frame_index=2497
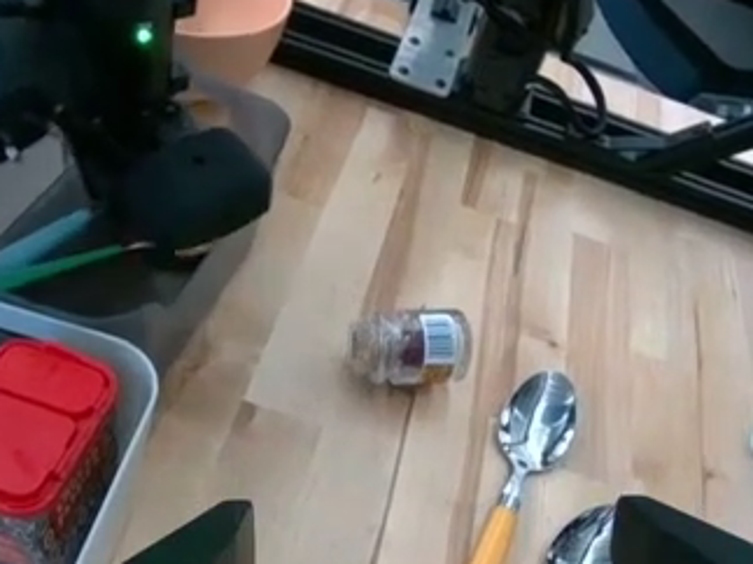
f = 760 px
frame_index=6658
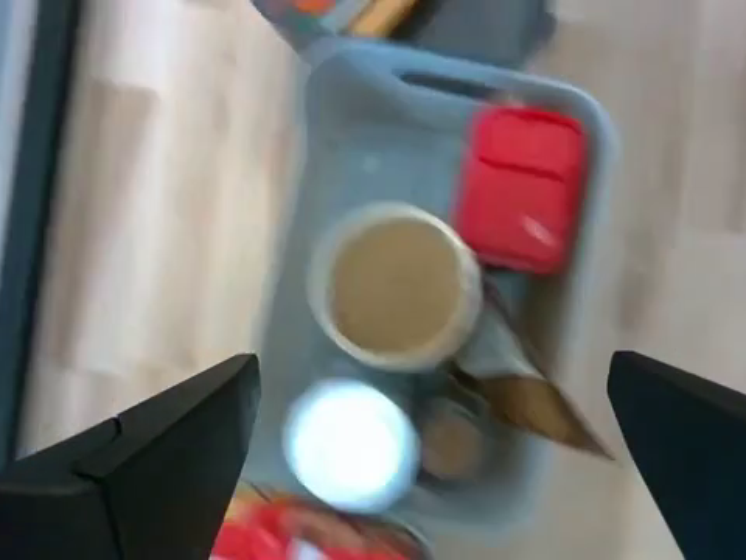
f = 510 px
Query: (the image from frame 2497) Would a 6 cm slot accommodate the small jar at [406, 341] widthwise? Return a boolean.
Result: true
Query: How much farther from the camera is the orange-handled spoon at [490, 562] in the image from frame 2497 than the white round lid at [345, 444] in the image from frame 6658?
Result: 18.3 cm
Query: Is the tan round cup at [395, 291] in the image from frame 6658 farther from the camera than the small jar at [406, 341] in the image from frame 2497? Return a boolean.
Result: false
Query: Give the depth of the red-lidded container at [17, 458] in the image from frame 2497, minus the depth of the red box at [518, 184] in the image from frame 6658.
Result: 4.6 cm
